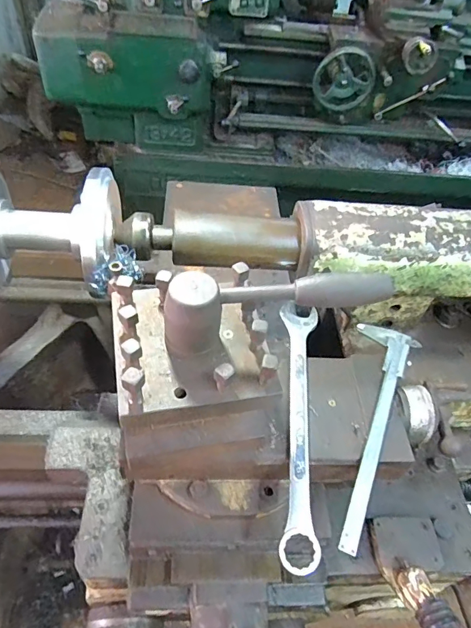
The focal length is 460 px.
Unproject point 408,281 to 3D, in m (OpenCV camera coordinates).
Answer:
(0.228, -0.042, 0.602)

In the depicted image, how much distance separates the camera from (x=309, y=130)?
205.1 centimetres

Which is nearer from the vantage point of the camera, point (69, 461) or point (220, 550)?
point (220, 550)

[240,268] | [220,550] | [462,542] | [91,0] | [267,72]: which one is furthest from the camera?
[267,72]

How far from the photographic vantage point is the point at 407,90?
5.954ft

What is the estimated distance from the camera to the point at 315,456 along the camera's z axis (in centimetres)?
48.1

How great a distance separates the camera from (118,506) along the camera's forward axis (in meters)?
0.542

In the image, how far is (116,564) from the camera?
0.504 m

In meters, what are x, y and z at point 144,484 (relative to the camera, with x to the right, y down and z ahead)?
(-0.102, 0.190, 0.508)

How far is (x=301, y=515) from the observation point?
0.436 meters

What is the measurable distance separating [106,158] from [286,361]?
5.585 feet

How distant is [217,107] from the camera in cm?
196.4

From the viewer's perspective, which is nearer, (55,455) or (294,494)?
(294,494)

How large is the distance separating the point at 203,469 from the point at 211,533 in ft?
0.243

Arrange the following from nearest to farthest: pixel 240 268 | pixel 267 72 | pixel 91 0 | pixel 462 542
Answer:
1. pixel 240 268
2. pixel 462 542
3. pixel 91 0
4. pixel 267 72

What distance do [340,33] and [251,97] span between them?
0.421 meters

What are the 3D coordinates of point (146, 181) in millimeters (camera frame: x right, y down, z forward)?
(-394, -589, 2019)

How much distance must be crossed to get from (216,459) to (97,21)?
1749 mm

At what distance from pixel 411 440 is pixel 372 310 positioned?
8.28 inches

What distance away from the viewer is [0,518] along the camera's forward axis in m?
0.793

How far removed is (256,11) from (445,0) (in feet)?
2.313

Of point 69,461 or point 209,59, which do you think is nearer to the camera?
point 69,461

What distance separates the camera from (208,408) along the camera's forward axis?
1.275 feet
